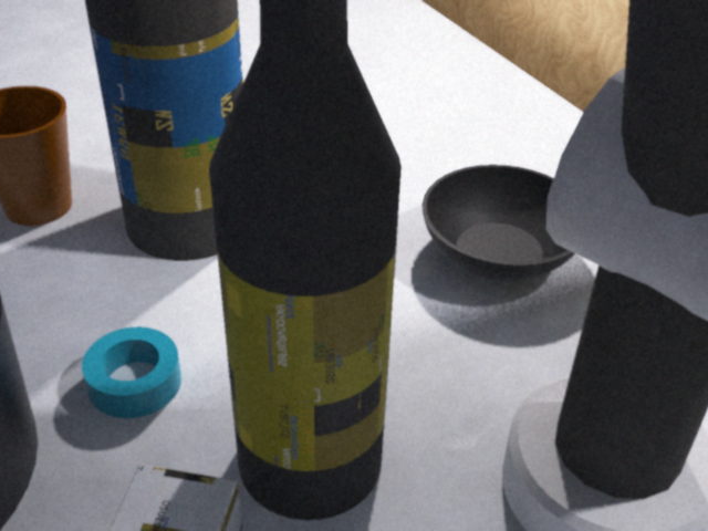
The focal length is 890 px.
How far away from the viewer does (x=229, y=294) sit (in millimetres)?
367

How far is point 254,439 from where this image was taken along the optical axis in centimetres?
41.6

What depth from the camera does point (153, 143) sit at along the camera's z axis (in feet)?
1.75

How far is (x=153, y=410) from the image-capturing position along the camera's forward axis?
1.613ft

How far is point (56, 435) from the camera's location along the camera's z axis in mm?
479

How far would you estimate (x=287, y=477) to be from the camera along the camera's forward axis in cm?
42.2

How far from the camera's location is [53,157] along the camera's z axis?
590 millimetres

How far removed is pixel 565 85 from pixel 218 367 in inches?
18.79

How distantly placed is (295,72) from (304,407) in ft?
0.50

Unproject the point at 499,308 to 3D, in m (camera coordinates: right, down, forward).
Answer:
(0.092, 0.027, 0.565)

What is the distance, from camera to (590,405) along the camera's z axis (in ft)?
1.30

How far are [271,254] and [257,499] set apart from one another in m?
0.17

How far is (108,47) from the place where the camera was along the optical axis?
1.648 ft

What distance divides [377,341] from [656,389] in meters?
0.12

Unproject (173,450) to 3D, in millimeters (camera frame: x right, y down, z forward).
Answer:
(-96, 99, 473)

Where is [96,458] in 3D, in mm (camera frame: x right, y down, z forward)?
(-136, 102, 468)
